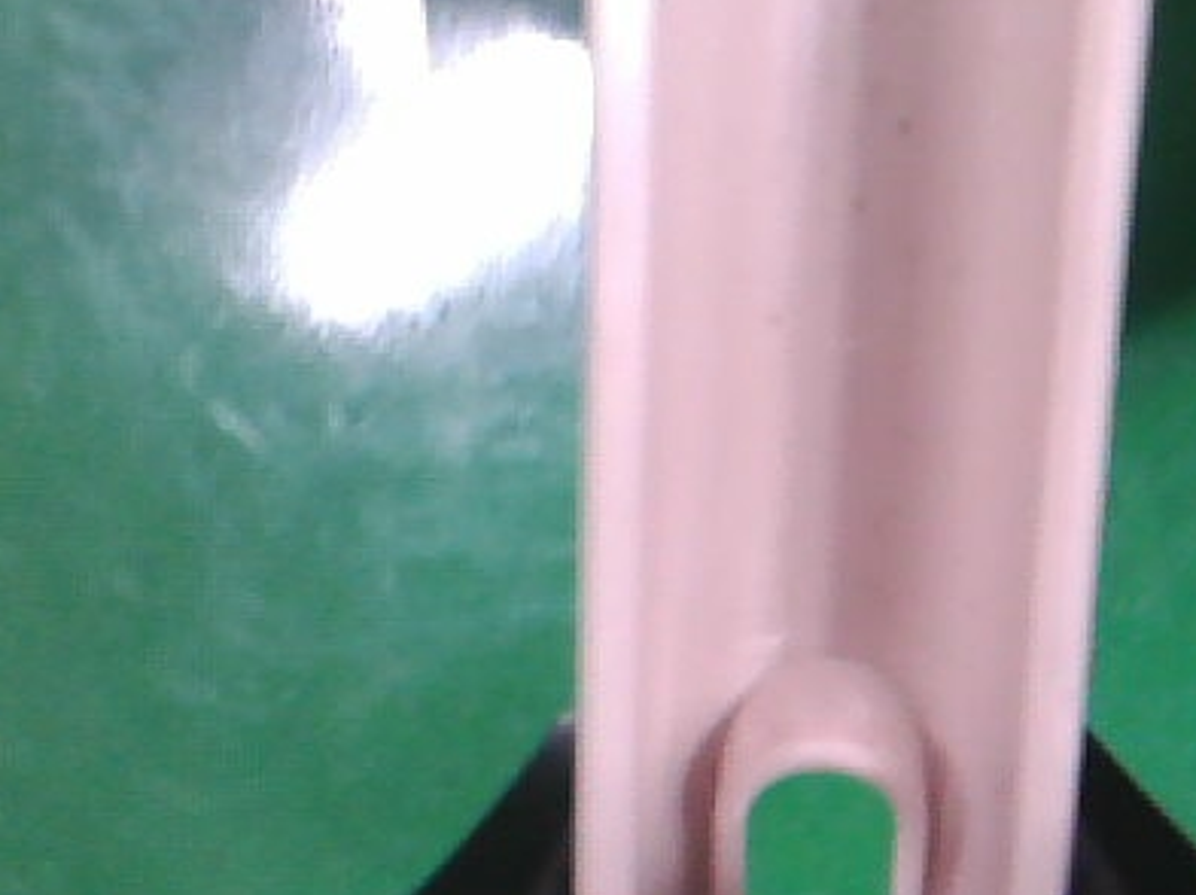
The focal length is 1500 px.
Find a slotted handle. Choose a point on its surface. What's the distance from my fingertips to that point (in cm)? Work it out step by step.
Where the fingertips would meet: pixel (813, 813), depth ≈ 12.0 cm
Slotted handle: pixel (835, 534), depth ≈ 11.1 cm
Forward = object depth − fingertip depth = 11.1 − 12.0 = -0.9 cm
Right of the fingertips ≈ 0.2 cm
Down from the fingertips ≈ -2.3 cm
Straight-line distance = √(forward² + right² + down²) = √((-0.9)² + 0.2² + (-2.3)²) = 2.5 cm
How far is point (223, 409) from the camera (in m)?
0.18
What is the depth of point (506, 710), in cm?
20.6
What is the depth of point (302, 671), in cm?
20.3
